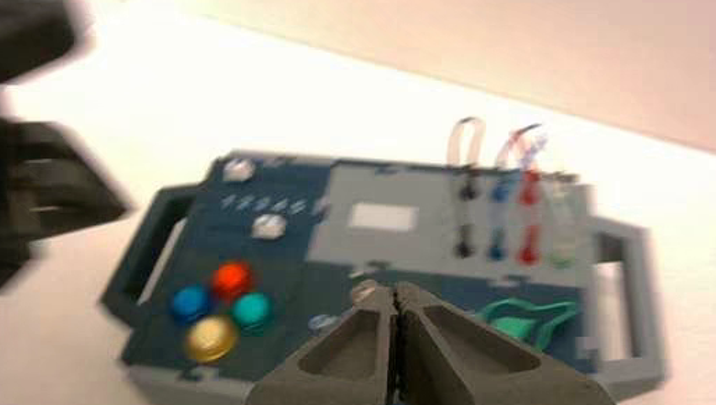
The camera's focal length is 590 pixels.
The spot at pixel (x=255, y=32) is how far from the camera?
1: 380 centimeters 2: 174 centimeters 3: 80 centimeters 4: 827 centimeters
3
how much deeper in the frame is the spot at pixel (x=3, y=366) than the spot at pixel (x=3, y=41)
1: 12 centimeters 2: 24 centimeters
2
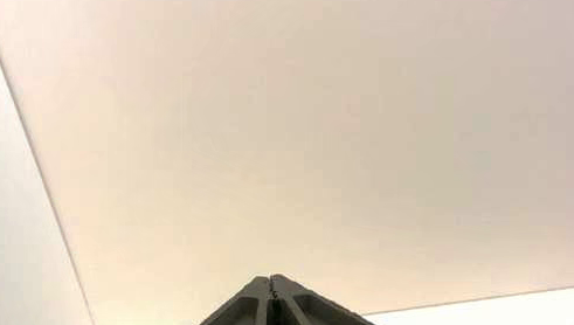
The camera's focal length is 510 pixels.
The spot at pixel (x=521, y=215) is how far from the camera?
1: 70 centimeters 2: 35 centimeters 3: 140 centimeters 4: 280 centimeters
1
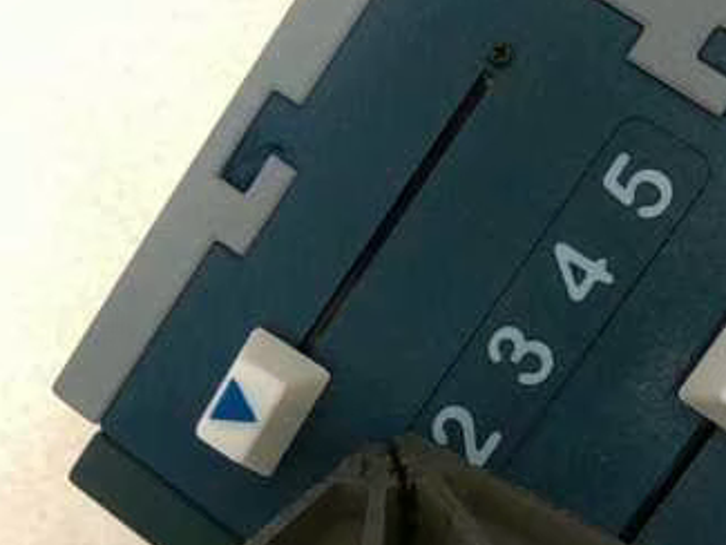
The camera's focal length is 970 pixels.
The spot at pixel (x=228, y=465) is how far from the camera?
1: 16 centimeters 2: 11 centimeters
1
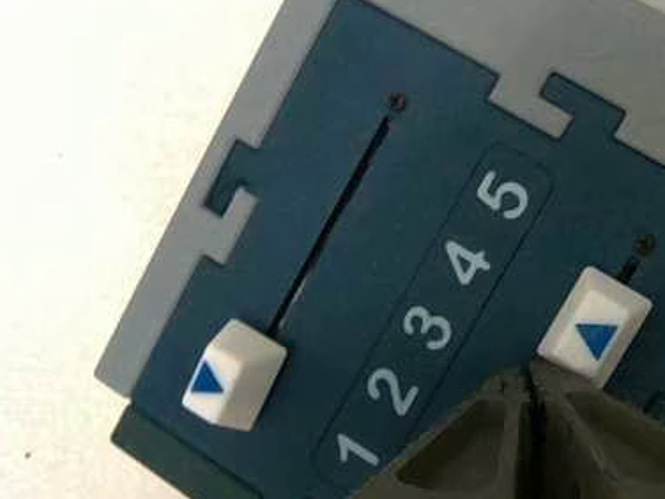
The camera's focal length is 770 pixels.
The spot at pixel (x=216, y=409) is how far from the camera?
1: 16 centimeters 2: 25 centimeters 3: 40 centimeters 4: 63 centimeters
1
